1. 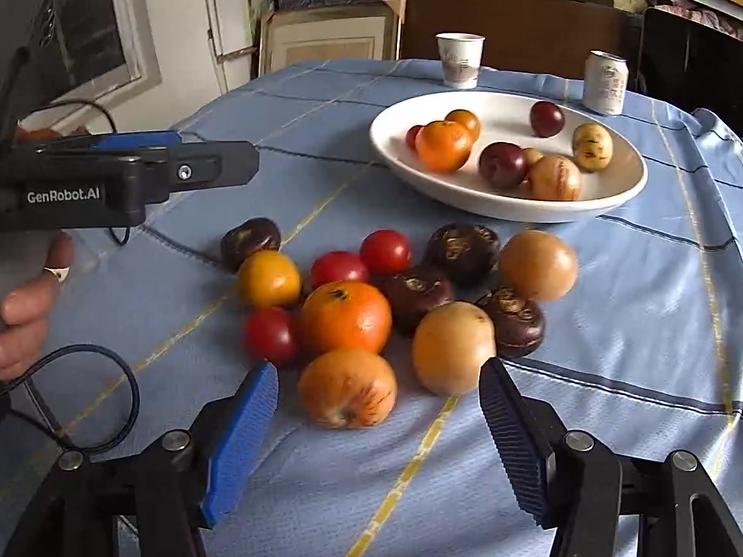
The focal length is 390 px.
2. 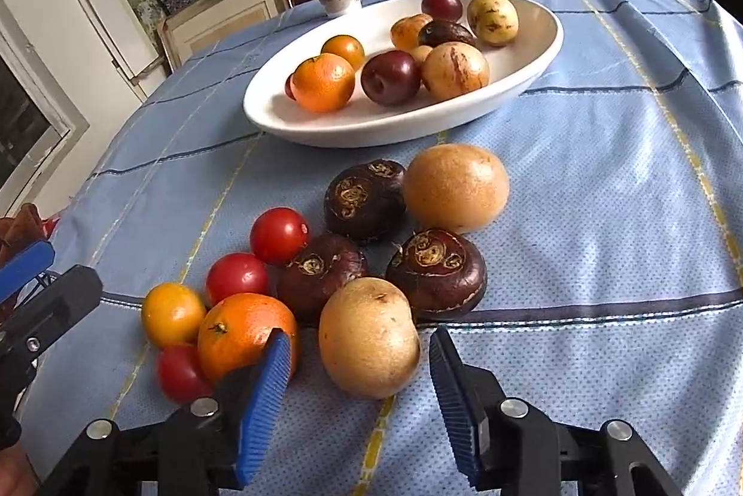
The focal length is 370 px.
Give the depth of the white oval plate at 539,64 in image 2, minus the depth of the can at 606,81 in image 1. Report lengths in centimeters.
-26.1

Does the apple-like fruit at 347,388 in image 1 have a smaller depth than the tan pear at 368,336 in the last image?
No

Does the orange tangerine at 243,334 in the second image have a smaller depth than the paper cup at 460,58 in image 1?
Yes

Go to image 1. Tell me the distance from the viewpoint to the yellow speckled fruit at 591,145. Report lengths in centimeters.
29.7

